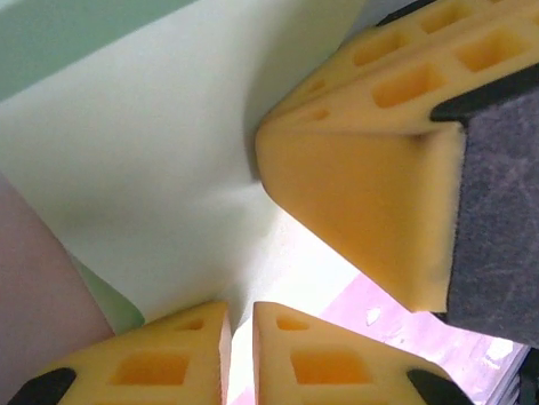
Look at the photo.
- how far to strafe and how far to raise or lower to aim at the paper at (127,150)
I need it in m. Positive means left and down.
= +0.018, -0.042
